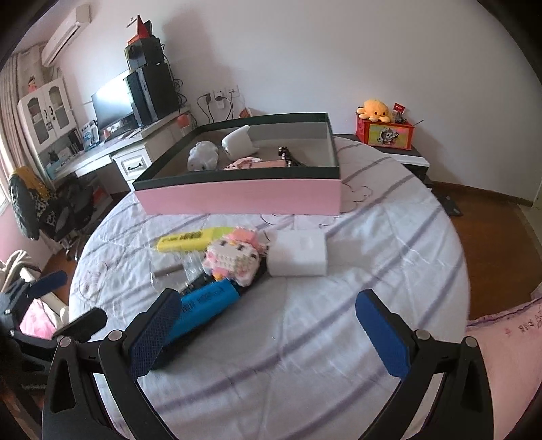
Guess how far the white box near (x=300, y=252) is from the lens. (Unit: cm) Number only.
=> 16.8
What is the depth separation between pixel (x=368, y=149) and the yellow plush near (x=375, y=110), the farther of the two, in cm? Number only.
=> 53.8
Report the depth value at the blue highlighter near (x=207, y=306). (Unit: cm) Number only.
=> 14.3
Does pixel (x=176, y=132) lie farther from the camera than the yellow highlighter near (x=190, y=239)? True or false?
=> True.
